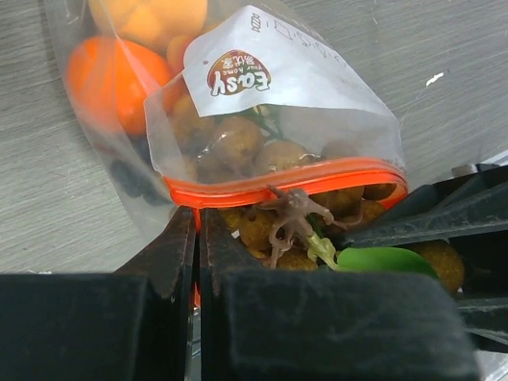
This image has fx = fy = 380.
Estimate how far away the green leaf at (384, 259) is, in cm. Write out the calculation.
Real span: about 3.1 cm
Edges: (338, 255), (428, 264)
Span in the image = sqrt((428 - 338)^2 + (264 - 255)^2) = 90 px
Distance from the camera = focal length * real span / span in the image = 380 * 3.1 / 90 = 13.1 cm
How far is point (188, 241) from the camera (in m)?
0.10
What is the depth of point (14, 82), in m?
0.28
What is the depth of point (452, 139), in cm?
51.9
